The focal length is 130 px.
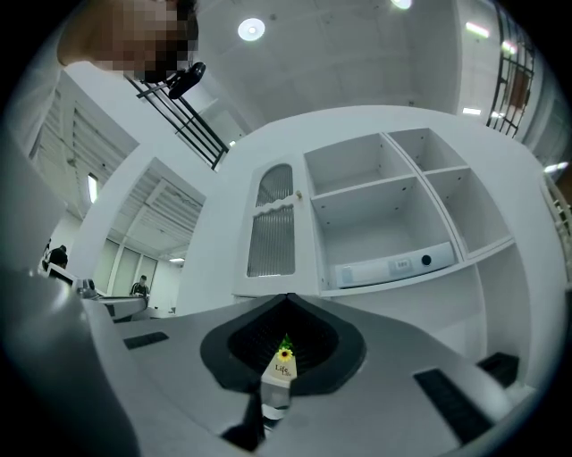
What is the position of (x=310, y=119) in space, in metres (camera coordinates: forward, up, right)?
(1.376, 1.351, 0.308)

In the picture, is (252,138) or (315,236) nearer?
(315,236)

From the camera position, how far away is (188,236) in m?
2.966

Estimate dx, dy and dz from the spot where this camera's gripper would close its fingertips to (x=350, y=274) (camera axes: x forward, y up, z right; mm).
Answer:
(204, -62, 171)

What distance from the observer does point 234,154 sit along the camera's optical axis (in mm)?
1833

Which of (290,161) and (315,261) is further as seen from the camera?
(290,161)

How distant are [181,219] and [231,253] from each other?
224.4 centimetres

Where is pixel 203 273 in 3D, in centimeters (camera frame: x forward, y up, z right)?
(93.0, -34.8, -63.9)

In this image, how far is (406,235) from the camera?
466 millimetres

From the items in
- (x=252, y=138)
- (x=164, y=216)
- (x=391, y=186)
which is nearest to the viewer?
(x=391, y=186)

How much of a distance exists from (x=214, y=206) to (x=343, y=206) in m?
1.293

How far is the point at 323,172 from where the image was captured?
0.723 m

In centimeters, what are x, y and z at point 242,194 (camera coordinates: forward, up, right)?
(116.1, 31.3, -38.4)

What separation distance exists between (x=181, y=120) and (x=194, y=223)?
188.3 centimetres

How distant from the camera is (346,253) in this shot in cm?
56.2

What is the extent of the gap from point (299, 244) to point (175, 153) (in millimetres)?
1750

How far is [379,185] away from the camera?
0.391 m

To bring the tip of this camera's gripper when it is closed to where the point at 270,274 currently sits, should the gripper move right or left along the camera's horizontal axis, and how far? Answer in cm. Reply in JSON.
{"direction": "left", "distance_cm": 3.9}

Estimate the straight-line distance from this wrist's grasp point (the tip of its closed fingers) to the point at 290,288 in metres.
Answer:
0.262

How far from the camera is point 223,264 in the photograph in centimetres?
86.8

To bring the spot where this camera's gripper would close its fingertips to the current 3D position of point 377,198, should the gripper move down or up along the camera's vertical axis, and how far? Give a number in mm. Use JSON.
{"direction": "up", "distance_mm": 168}

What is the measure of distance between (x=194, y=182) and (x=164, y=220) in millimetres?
1795

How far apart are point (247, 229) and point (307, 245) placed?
26.5 centimetres

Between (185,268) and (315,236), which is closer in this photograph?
(315,236)

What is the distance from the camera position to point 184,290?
95.6 centimetres

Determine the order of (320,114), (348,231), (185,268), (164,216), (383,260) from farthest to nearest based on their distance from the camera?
(164,216), (320,114), (185,268), (348,231), (383,260)

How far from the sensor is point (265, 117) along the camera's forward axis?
3.630 m
